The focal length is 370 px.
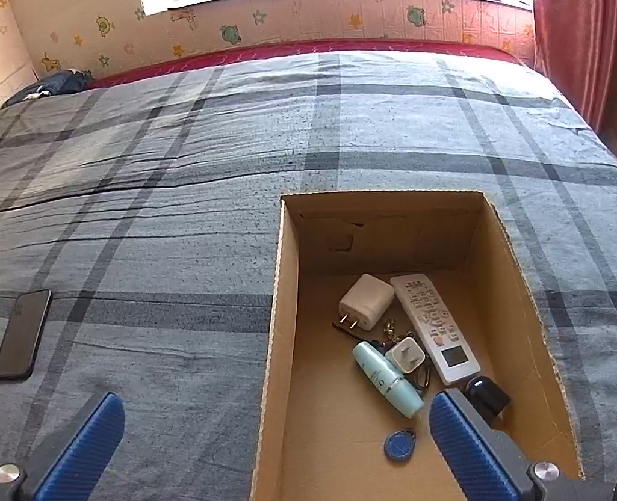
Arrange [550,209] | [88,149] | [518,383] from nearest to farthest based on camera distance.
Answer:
[518,383] → [550,209] → [88,149]

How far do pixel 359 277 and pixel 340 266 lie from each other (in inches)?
1.02

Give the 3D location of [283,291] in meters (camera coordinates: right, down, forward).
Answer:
(-0.020, 0.033, 0.298)

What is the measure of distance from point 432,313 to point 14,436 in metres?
0.50

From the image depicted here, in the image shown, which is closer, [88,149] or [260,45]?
[88,149]

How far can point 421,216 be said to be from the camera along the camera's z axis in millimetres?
378

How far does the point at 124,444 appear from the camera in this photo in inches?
11.58

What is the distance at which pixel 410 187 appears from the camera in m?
0.54

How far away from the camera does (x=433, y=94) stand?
765 millimetres

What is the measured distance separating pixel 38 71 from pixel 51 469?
6.314 feet

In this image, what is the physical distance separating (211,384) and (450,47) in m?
1.35

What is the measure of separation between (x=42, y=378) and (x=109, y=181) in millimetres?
422

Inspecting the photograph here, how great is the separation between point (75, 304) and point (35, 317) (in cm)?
7.0

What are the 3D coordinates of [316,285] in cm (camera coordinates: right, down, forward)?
(0.9, 4.0, 42.6)

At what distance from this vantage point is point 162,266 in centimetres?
47.3

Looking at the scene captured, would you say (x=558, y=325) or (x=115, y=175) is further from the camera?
(x=115, y=175)

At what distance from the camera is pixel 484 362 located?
1.112 feet

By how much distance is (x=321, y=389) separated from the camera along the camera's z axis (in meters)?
0.34

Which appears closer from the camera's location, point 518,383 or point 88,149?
point 518,383

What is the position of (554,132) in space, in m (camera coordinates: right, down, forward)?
(0.546, -0.273, 0.658)

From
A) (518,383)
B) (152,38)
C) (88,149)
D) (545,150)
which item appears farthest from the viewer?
(152,38)

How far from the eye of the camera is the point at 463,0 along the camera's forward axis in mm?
1063

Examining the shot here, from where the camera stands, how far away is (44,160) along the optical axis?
2.517ft
